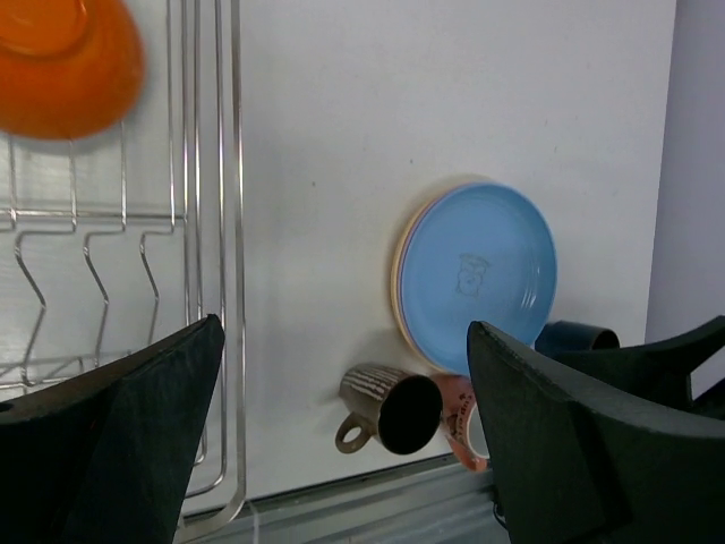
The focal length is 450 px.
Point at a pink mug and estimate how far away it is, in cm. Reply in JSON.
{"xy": [461, 425], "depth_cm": 40.3}
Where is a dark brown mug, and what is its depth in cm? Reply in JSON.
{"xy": [383, 388], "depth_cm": 36.0}
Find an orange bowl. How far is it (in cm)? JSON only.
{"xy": [71, 53], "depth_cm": 23.9}
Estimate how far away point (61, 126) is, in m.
0.263
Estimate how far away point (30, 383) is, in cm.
30.0
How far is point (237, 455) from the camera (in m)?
0.381
